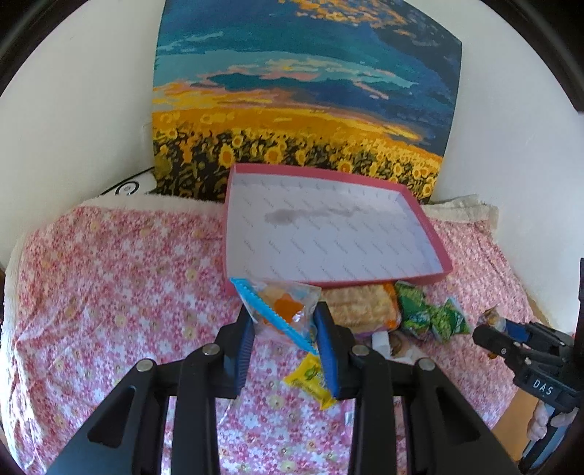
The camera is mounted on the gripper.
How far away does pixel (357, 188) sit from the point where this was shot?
32.6cm, roughly.
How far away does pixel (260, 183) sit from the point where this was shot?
29.7cm, roughly.
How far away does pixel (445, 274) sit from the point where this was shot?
23.2cm, roughly.
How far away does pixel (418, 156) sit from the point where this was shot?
31.7cm, roughly.
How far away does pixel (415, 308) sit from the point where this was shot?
19.2cm, roughly.
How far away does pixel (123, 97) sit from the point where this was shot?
20.3cm, roughly.
